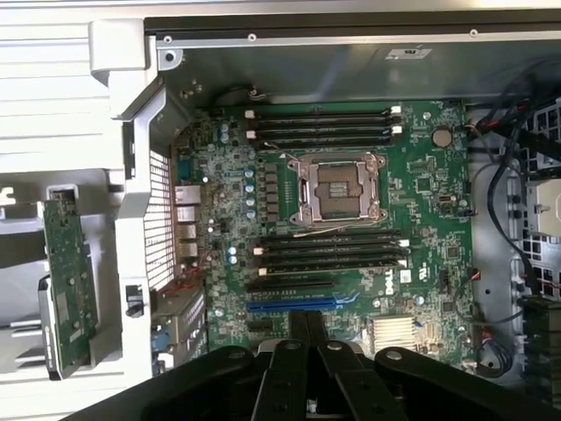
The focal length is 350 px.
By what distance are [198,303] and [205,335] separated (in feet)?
0.171

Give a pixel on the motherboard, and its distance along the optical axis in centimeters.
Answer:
[421,193], 36.3 centimeters

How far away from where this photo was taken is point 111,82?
206mm

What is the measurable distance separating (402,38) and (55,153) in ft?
1.161

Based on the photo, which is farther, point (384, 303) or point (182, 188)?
point (384, 303)

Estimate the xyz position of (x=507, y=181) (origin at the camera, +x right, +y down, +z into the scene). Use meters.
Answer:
(0.254, -0.036, 0.384)

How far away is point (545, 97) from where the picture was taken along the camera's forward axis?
0.340 meters

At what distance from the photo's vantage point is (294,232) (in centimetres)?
35.6

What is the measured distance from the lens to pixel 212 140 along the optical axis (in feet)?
1.160

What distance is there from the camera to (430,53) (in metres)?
0.249

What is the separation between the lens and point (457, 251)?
366 mm

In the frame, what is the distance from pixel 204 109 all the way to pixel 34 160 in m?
0.193

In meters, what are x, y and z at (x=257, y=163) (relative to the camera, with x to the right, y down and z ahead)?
(-0.024, -0.052, 0.354)

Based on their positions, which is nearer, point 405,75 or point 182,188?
point 405,75

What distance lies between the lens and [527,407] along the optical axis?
0.262ft

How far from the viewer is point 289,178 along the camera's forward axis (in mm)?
355

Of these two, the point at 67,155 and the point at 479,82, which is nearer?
the point at 479,82

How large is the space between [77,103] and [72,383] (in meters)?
0.301
